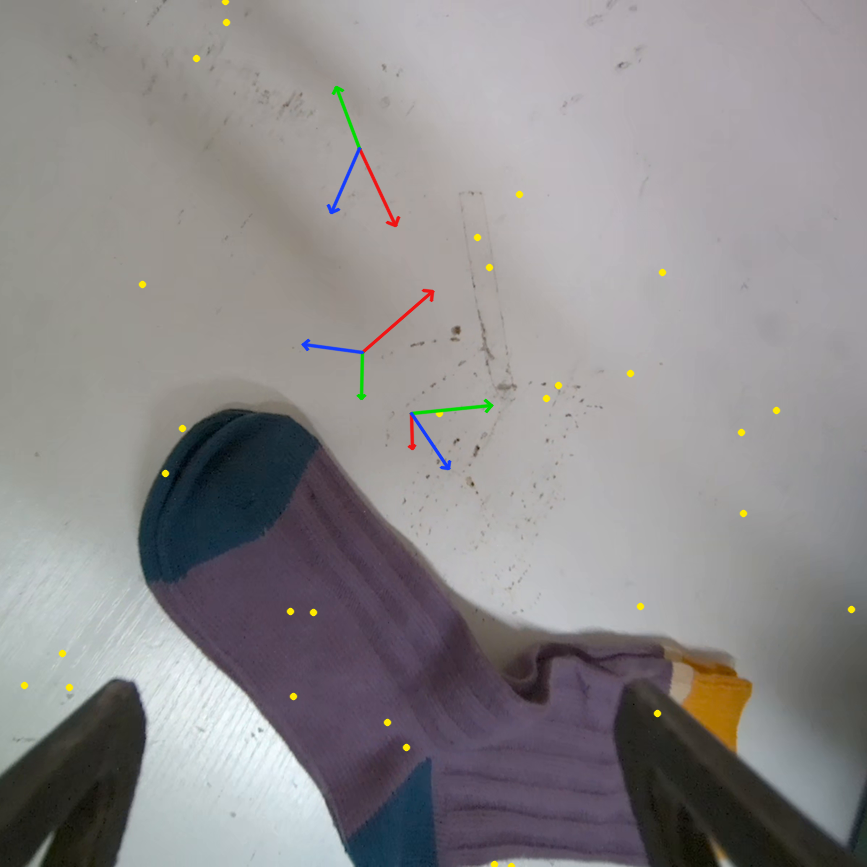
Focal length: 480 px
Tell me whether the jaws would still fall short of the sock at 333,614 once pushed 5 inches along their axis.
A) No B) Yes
A
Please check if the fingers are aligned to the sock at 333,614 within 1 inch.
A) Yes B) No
B
